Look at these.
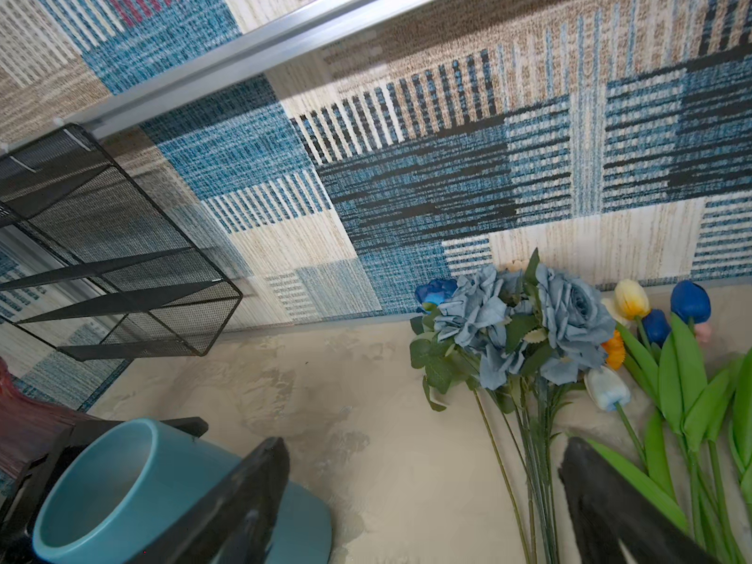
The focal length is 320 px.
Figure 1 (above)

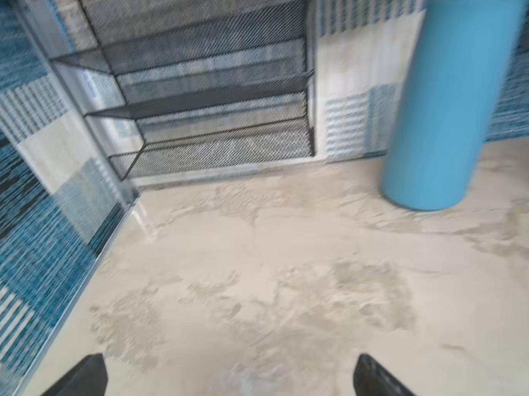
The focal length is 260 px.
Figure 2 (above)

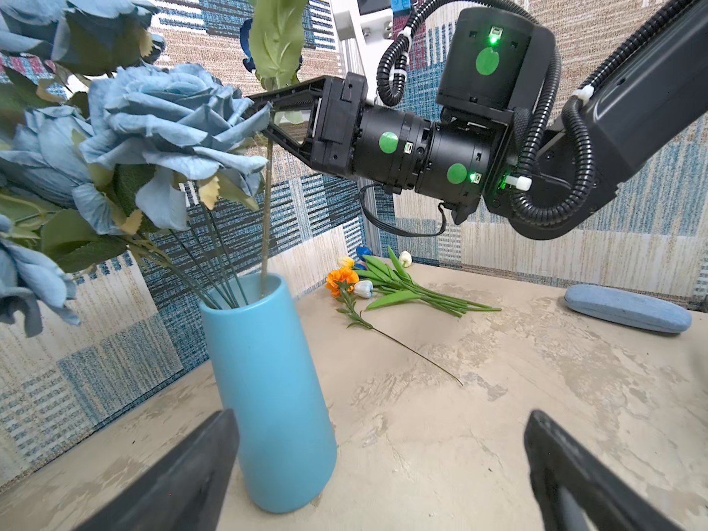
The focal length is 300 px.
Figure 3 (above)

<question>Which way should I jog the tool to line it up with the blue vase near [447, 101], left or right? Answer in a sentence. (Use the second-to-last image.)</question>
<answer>The side of the gripper that the blue vase near [447, 101] is on is the right.</answer>
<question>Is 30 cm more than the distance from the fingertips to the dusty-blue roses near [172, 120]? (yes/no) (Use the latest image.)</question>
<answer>yes</answer>
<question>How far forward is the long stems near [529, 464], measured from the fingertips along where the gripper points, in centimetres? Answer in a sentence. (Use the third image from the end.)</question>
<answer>Measured along the approach axis, the fingertips are short of the long stems near [529, 464] by 14.4 cm.</answer>
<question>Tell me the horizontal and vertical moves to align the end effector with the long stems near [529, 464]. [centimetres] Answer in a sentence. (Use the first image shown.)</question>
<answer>Lining up the fingers on the long stems near [529, 464] means moving them 10.9 cm right and 21.3 cm down.</answer>
